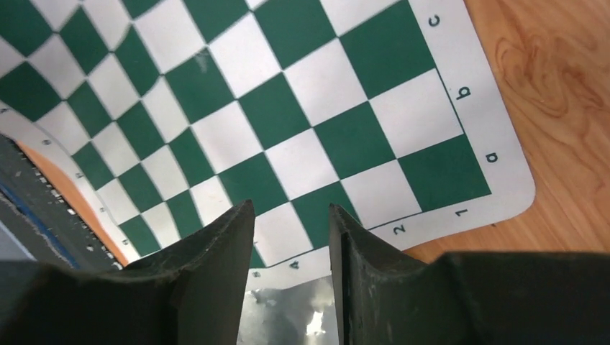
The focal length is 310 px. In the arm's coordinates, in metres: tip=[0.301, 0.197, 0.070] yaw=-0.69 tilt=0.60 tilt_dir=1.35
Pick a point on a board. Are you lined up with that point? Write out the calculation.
Board: pixel (200, 104)
Going straight down, the gripper lands at: (318, 171)
Error right in the image ≈ -0.083 m
Error up in the image ≈ 0.041 m
Image right, in the arm's axes = (cos(yaw), sin(yaw)) = (cos(-0.69), sin(-0.69)) = (0.771, -0.637)
Image up, in the arm's axes = (-sin(yaw), cos(yaw)) = (0.637, 0.771)
Move = error right × image right + error up × image up = -0.083 × (0.771, -0.637) + 0.041 × (0.637, 0.771) = (-0.038, 0.084) m
Goal = tip + move = (0.301, 0.197) + (-0.038, 0.084) = (0.263, 0.281) m
Length of the move = √((-0.038)² + 0.084²) = 0.092 m
Lined up (within 0.02 m)? 0.092 ≥ 0.02, so no
